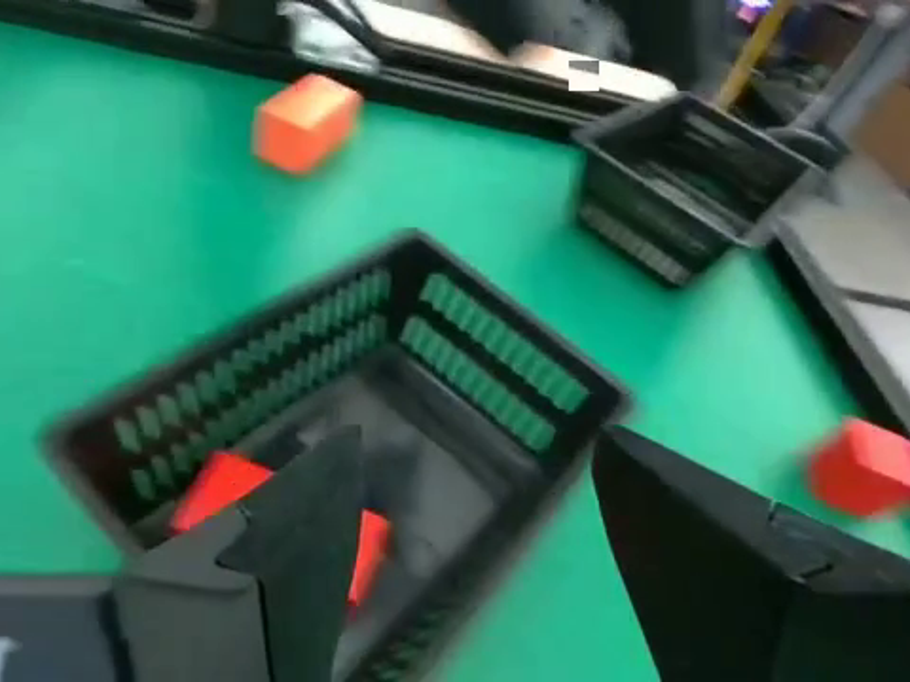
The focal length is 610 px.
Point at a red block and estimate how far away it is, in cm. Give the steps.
Position in the image: (869, 474)
Endpoints: (858, 517), (891, 432)
Span in pixels = √((891 − 858)² + (517 − 432)²) = 91 px
Real span ≈ 4.1 cm
Depth = focal length × real span / span in pixels = 610 × 4.1 / 91 = 27.5 cm
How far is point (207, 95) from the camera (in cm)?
37.1
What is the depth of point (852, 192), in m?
2.720
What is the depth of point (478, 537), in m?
0.220
